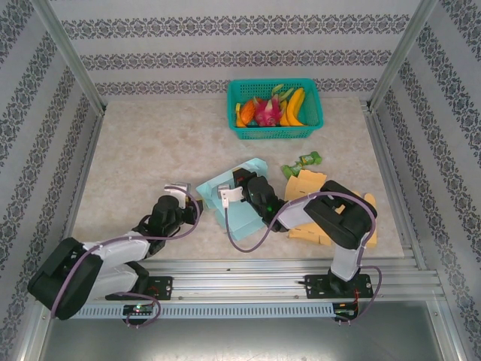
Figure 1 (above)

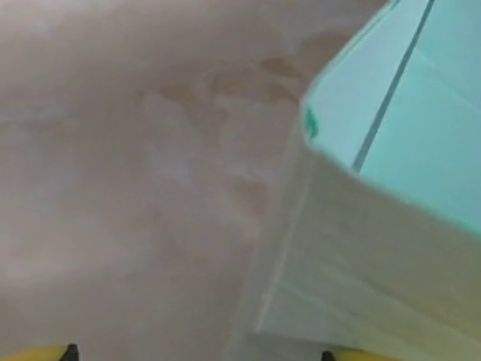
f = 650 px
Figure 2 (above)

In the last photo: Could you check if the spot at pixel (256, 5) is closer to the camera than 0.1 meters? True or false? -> False.
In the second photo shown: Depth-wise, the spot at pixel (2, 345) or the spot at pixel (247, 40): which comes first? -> The spot at pixel (2, 345).
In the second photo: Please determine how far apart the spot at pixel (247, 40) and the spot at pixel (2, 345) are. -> 0.119 meters.
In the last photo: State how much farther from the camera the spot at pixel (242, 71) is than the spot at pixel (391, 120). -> 0.090 meters.
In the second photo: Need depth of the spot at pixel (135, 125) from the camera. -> 0.180 meters.
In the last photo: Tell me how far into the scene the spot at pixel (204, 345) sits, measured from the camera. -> 0.156 meters.
